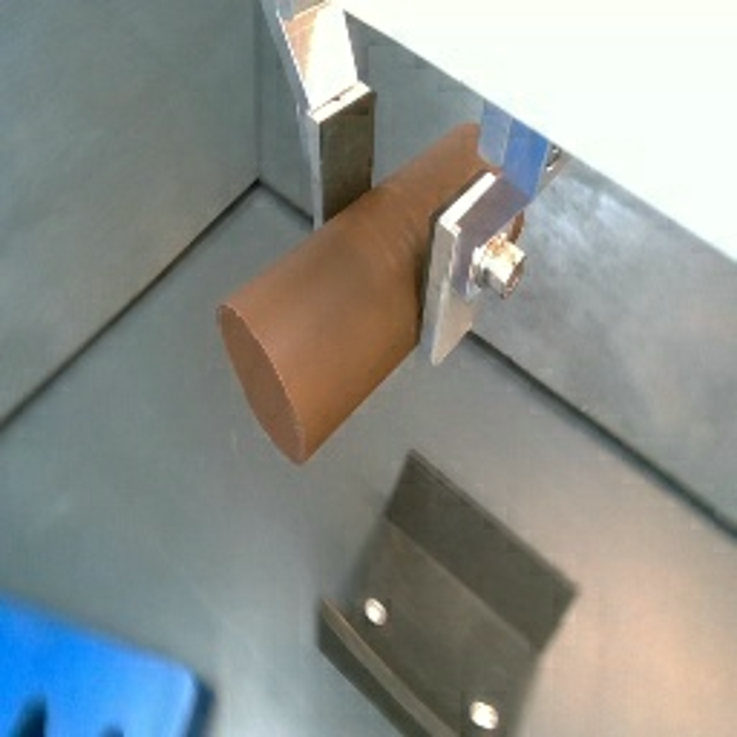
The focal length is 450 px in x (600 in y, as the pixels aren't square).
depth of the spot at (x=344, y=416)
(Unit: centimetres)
Around 13.3 centimetres

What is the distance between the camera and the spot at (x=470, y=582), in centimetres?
Around 29.2 centimetres

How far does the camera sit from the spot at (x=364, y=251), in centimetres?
Around 13.3 centimetres

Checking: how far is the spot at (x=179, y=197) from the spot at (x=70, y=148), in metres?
Around 0.085 metres

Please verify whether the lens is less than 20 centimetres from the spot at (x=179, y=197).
No

